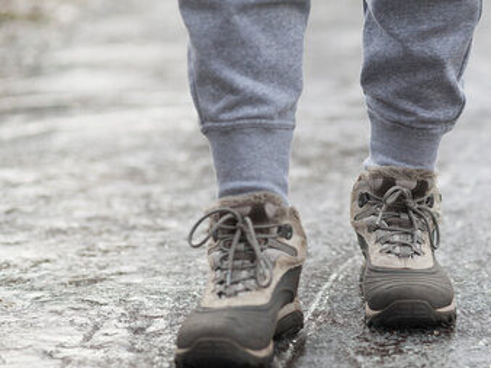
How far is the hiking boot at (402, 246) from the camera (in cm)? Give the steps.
Edge pixels: (390, 167), (411, 328)
Real span ≈ 18.8 cm
Apparent span = √((411 − 390)² + (328 − 167)²) = 162 px
Focal length ≈ 3890 px
Distance = focal length × real span / apparent span = 3890 × 18.8 / 162 = 451.4 cm
